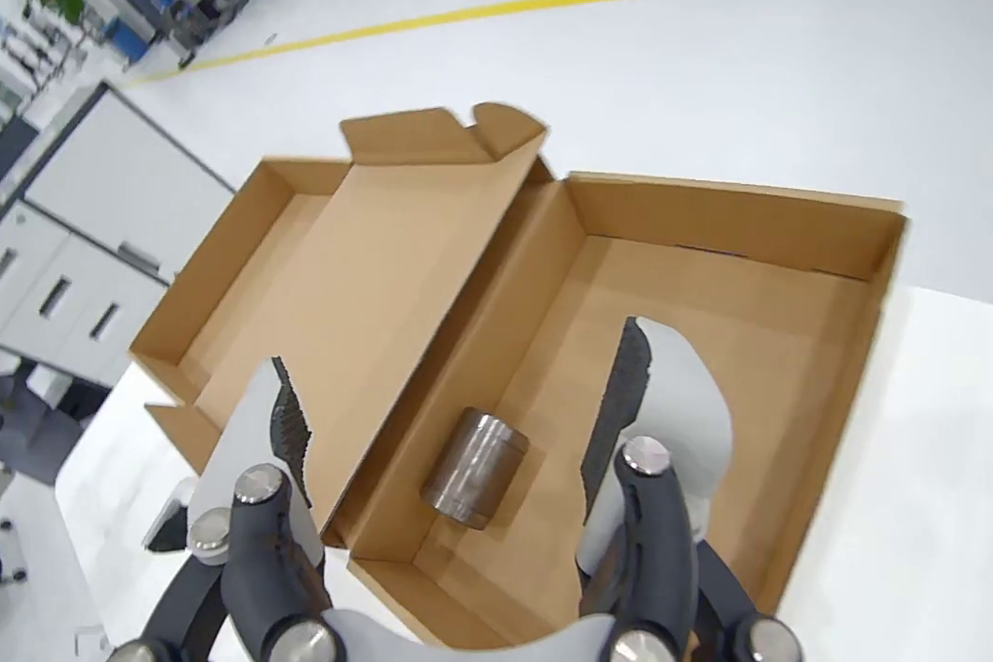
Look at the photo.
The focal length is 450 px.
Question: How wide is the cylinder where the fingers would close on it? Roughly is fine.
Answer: 5 centimetres

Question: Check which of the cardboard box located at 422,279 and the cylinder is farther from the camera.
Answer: the cardboard box

